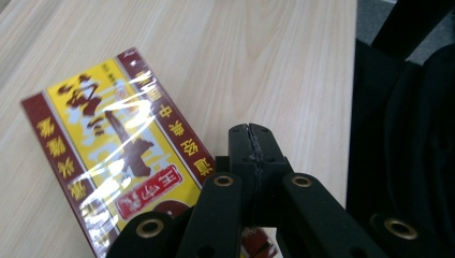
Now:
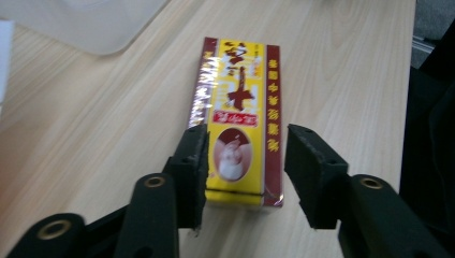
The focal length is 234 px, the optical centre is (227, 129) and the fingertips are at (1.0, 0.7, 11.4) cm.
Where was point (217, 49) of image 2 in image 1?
[53, 109]
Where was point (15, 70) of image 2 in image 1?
out of view
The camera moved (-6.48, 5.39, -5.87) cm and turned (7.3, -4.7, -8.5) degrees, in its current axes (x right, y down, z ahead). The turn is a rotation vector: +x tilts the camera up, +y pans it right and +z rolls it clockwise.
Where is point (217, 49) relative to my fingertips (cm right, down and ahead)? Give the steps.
Match in image 1: (53, 109)
Lens distortion: small
Without the rotation = (53, 109) rotated by (-7.3, 4.7, 8.5) degrees = (85, 117)
Shift in x = 85 - 217 = -132 px
Pixels from centre = 85 - 227 = -142 px
Depth = (focal length × move right - pixels from centre × move ahead) / shift = (234 × (-6.48) - (-142) × (-5.87)) / (-132) = (-1516.32 - 833.54) / (-132) = -2349.86 / (-132) = 17.8 cm
Right of the camera = (x - centre x) × depth / focal length = (217 - 227) × 17.8 / 234 = -0.8 cm
Down from the camera = (y - centre y) × depth / focal length = (49 - 129) × 17.8 / 234 = -6.1 cm
Offset = (right, down, depth) - fingertips = (-0.8, -6.1, 17.8) - (1.0, 0.7, 11.4) = (-1.8, -6.8, 6.4) cm
Would the fingertips close on that exact spot? no
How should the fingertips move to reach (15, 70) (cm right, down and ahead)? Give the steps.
Match in image 1: out of view, so can't triangulate
Depth by eye ≈ 17.9 cm
Right of the camera ≈ -16.4 cm
Down from the camera ≈ -4.5 cm
Offset = (right, down, depth) - fingertips = (-16.4, -4.5, 17.9) - (1.0, 0.7, 11.4) = (-17.4, -5.2, 6.5) cm
Would the fingertips close on that exact spot? no
